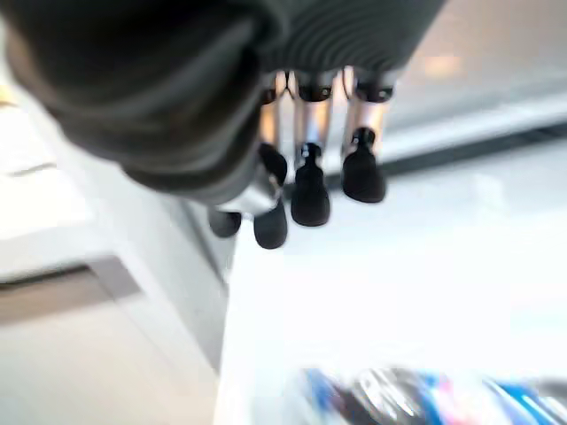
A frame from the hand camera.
the point at (542, 369) depth estimate (cm):
24
the point at (348, 33) z-depth (cm):
7
greater camera distance (the point at (274, 97), the point at (300, 72)):
point at (274, 97)
front-most of the point at (284, 220), the point at (295, 66):
point at (295, 66)
